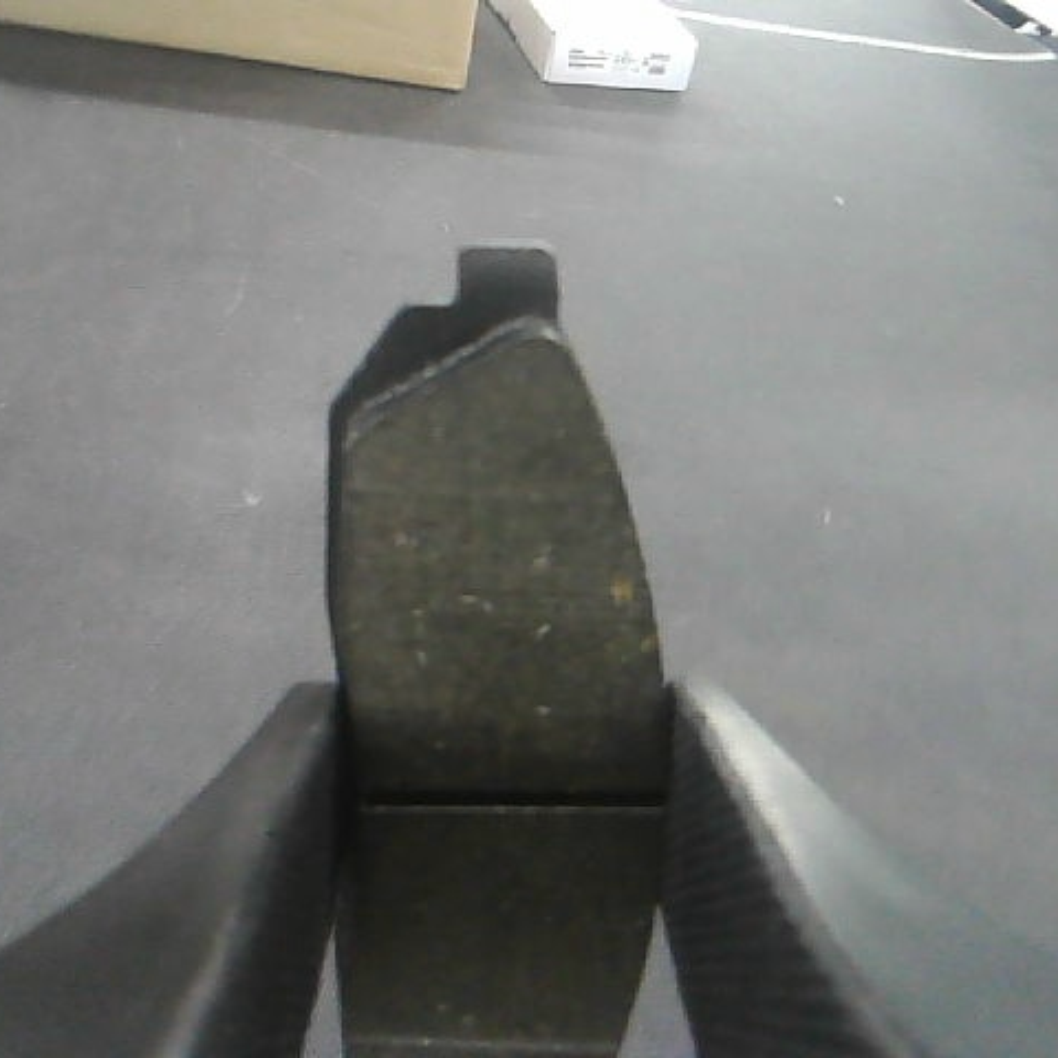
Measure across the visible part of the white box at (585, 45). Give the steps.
Physical size: about 15.8 cm
Opposite edges: (521, 45), (695, 45)
Size in pixels = 695 - 521 = 174 px
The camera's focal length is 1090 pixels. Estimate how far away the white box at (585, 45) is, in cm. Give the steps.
Distance from the camera = focal length * physical size / size in pixels = 1090 * 15.8 / 174 = 99.0 cm
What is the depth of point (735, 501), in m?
0.54
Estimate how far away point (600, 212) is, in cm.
77.6
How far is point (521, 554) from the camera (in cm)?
11.4
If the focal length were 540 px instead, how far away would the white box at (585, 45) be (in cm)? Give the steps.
Distance from the camera = focal length * physical size / size in pixels = 540 * 15.8 / 174 = 49.0 cm
